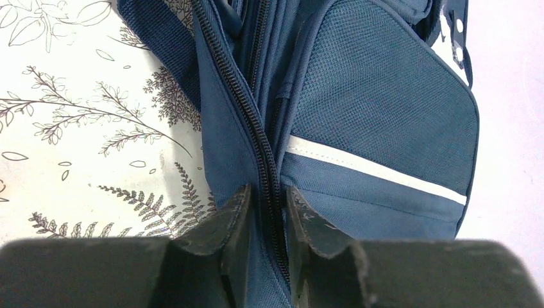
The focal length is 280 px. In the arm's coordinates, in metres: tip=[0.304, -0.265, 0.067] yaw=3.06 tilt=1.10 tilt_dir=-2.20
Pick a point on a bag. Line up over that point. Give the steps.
Bag: pixel (333, 99)
Spot straight below the gripper: (210, 183)
Offset right in the picture ≈ 0.038 m
Offset up in the picture ≈ 0.053 m
Picture right, in the arm's axes = (cos(yaw), sin(yaw)) = (cos(3.06), sin(3.06)) = (-0.997, 0.082)
Picture up, in the arm's axes = (-sin(yaw), cos(yaw)) = (-0.082, -0.997)
Move = offset right × picture right + offset up × picture up = 0.038 × (-0.997, 0.082) + 0.053 × (-0.082, -0.997) = (-0.042, -0.050) m
Goal = tip + move = (0.304, -0.265) + (-0.042, -0.050) = (0.262, -0.315) m
Length of the move = √((-0.042)² + (-0.050)²) = 0.065 m
Already lined up (within 0.02 m)? 0.065 ≥ 0.02, so no
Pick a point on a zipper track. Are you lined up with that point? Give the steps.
Zipper track: pixel (263, 151)
Spot straight below the gripper: (210, 183)
Offset right in the picture ≈ -0.017 m, ignoring height (the point only appears right of the landing spot because of the viewpoint)
Offset up in the picture ≈ 0.022 m
Picture right, in the arm's axes = (cos(yaw), sin(yaw)) = (cos(3.06), sin(3.06)) = (-0.997, 0.082)
Picture up, in the arm's axes = (-sin(yaw), cos(yaw)) = (-0.082, -0.997)
Move = offset right × picture right + offset up × picture up = -0.017 × (-0.997, 0.082) + 0.022 × (-0.082, -0.997) = (0.015, -0.023) m
Goal = tip + move = (0.304, -0.265) + (0.015, -0.023) = (0.319, -0.288) m
Length of the move = √(0.015² + (-0.023)²) = 0.027 m
Lined up (within 0.02 m)? 0.027 ≥ 0.02, so no
